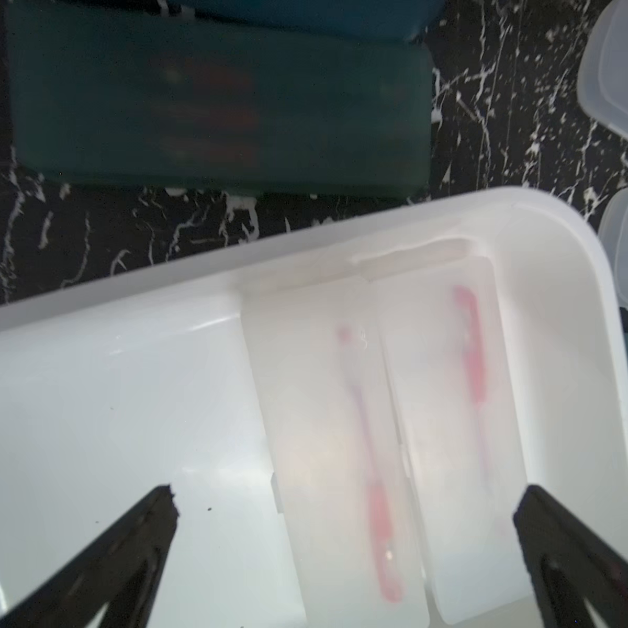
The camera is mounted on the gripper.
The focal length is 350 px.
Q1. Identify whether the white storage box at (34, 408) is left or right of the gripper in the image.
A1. For the white storage box at (34, 408), it's left.

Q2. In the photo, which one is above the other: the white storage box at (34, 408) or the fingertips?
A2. The white storage box at (34, 408) appears above the fingertips in the photo.

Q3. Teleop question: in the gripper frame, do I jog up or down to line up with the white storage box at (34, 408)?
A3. Move down.

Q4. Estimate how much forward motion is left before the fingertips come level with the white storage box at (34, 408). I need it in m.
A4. It's 0.071 m.

